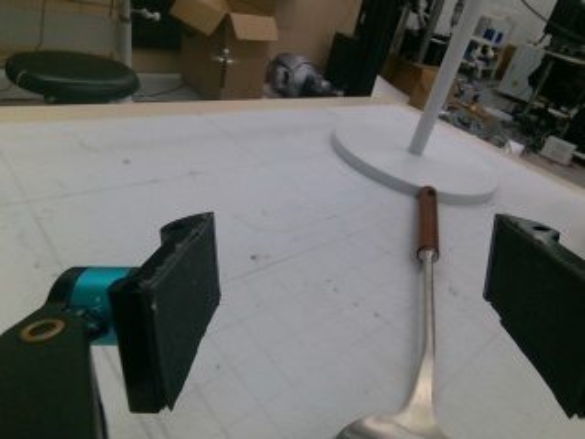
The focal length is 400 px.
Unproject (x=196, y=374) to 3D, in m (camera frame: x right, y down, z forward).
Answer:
(-0.046, 0.074, 0.192)

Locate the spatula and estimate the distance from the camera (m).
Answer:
(428,311), 0.251 m

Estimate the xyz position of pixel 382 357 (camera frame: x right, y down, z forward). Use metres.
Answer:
(0.051, 0.078, 0.221)

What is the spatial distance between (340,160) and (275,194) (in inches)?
4.91

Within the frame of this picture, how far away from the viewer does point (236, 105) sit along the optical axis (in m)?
0.525

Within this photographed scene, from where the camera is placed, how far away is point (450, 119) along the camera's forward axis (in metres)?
2.329

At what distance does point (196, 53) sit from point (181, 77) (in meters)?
0.251

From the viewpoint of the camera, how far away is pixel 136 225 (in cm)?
27.6

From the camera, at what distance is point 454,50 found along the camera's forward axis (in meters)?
0.419

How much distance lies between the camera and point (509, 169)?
54.7 centimetres

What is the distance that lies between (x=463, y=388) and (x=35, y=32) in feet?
6.564

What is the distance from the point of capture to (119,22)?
1762 mm

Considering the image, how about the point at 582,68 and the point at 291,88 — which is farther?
the point at 582,68

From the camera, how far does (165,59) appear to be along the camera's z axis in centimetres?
262.0

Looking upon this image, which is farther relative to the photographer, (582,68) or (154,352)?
(582,68)

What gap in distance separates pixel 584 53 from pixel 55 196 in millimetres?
4428

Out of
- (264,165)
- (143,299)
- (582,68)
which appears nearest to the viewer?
(143,299)

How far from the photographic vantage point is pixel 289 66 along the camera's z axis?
2602 mm
